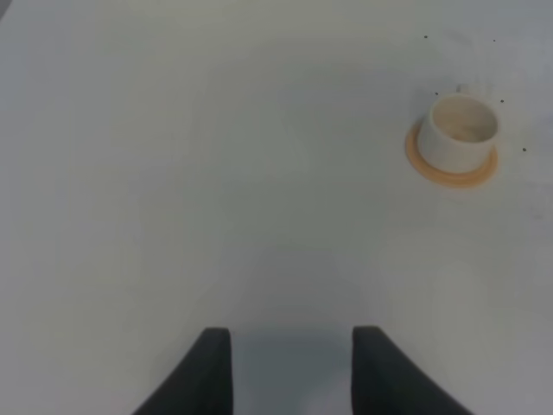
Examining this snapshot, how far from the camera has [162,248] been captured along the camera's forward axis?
1.233 ft

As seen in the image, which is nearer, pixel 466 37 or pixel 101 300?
pixel 101 300

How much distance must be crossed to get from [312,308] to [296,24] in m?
0.29

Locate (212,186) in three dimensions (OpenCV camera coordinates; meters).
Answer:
(-0.049, -0.014, 0.405)

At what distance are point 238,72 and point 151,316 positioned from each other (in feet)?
0.77

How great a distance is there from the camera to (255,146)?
0.43 m

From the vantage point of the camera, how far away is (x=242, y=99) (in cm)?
45.4

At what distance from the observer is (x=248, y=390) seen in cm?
32.5

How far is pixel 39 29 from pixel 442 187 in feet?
1.29

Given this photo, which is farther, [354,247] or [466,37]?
[466,37]

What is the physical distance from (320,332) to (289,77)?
23.4 centimetres

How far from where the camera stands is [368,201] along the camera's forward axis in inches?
15.73

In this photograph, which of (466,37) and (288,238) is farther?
(466,37)

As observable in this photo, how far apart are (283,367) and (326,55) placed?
28.7cm

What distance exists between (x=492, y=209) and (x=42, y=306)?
327 millimetres

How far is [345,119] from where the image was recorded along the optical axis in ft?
1.46

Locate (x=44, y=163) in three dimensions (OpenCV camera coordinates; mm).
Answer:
(-181, -32, 416)

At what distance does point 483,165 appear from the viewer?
0.42 meters

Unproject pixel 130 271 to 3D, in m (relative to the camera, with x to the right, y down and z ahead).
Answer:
(-0.100, 0.046, 0.366)

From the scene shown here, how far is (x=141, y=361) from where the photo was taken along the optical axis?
33.4 centimetres

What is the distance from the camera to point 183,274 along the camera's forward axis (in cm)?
36.5
